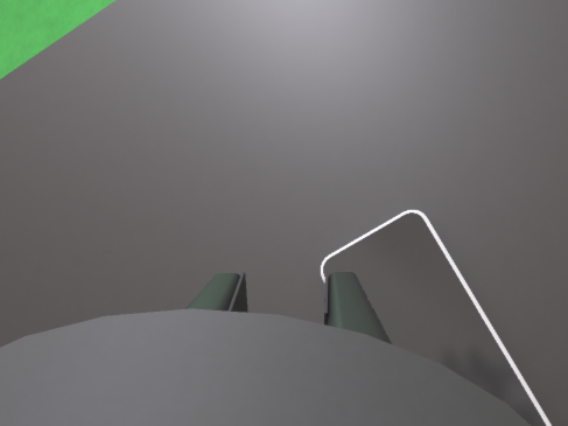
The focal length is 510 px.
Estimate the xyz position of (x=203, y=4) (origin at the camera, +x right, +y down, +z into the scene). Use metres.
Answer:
(-0.065, -0.172, 0.423)

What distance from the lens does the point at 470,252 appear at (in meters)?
0.28

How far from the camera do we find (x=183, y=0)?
1.422ft

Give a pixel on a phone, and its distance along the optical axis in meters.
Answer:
(434, 309), 0.275 meters

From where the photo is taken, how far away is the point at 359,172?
1.066 ft

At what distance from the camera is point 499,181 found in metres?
0.29

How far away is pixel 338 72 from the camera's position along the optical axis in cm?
35.2

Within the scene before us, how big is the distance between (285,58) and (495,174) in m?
0.17

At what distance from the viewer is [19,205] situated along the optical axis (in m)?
0.44

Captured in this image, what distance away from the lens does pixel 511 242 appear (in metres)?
0.28

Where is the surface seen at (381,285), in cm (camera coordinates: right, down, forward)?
(5.7, 4.2, 29.1)

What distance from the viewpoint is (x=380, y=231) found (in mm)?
300

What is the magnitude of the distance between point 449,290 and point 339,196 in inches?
3.59
